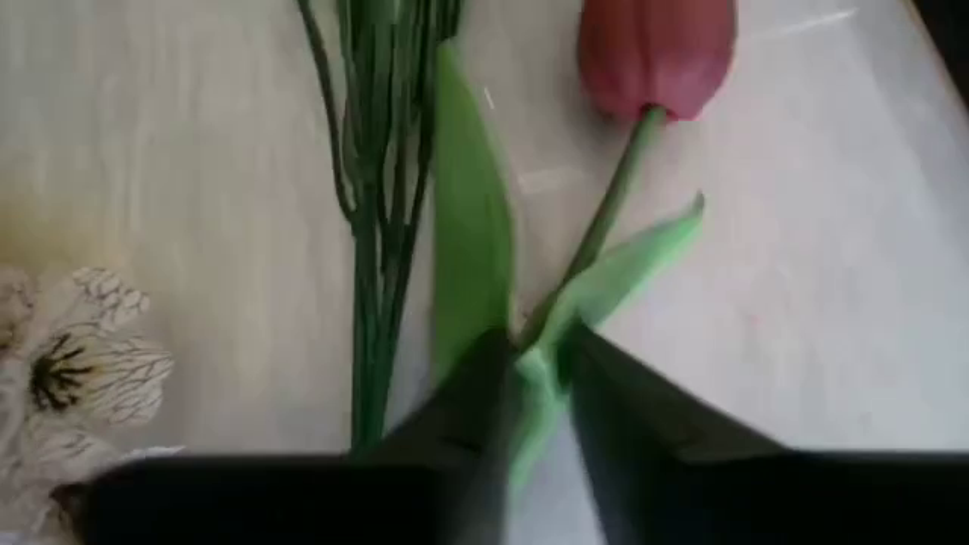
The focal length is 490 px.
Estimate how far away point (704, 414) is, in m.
0.067
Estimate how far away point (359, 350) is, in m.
0.106
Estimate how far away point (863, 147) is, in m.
0.130
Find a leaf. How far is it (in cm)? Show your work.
Pixel: (473, 218)
Edge pixels: (434, 210), (507, 211)
Size in pixels = √((507 − 434)² + (211 − 210)²) = 73 px
Physical size ≈ 1.6 cm
Distance from the camera = focal length × physical size / size in pixels = 490 × 1.6 / 73 = 10.7 cm
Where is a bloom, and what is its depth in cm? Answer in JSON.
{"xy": [85, 371], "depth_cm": 9.3}
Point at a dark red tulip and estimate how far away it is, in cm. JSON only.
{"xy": [654, 43], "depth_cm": 10.3}
